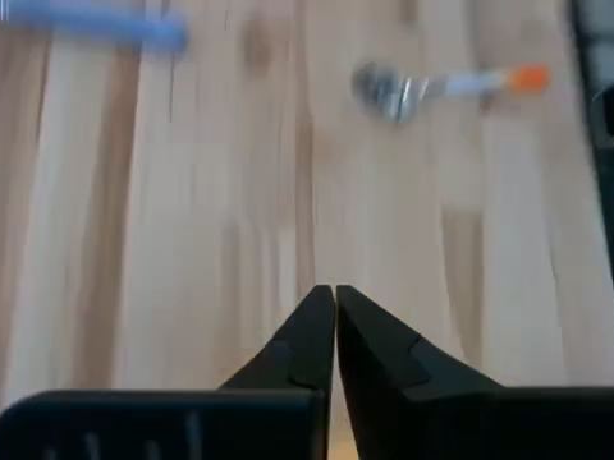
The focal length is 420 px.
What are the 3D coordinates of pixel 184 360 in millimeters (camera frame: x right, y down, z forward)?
(-59, 63, 198)

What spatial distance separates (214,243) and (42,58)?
0.433ft

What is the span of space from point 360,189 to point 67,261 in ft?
0.525

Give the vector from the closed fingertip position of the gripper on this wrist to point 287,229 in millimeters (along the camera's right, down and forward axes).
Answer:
(-19, -20, 119)

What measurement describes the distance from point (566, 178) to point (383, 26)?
0.552 feet

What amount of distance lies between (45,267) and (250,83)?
0.481 ft

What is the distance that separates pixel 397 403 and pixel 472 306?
0.689 ft

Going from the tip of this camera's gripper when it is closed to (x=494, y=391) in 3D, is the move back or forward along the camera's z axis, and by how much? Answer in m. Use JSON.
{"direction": "back", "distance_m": 0.072}

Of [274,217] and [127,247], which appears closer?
[127,247]

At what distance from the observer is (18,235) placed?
0.623ft

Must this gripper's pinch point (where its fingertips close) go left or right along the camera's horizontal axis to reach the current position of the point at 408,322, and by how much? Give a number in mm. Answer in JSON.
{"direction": "right", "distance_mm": 50}

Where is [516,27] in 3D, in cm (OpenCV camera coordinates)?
(16.0, -15.6, 31.9)

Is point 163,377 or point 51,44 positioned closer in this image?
point 163,377

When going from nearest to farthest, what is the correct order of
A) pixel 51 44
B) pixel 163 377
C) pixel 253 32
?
1. pixel 163 377
2. pixel 51 44
3. pixel 253 32

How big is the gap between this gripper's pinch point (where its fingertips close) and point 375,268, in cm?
13.3

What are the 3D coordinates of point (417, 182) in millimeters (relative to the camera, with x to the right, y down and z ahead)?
(69, -30, 260)

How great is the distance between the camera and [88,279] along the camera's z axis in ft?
0.638

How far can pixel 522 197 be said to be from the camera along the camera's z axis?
0.925 feet

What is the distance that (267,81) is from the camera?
0.247 metres

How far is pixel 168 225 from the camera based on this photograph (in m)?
0.211

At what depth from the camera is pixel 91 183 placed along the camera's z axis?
20.5 cm

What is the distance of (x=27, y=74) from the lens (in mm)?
208

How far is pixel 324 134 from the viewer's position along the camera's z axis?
9.81 inches

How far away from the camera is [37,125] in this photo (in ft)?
0.668

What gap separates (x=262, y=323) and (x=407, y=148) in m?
0.141

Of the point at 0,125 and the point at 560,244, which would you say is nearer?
the point at 0,125

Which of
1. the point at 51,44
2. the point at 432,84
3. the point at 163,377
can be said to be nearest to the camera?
the point at 163,377
